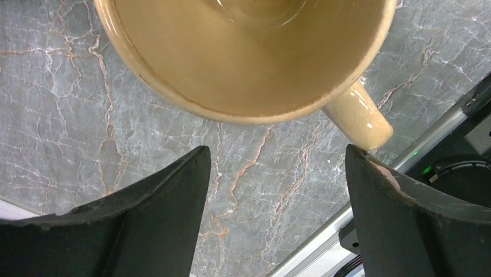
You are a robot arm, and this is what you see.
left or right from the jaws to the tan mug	left
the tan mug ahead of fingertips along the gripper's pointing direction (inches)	2.2
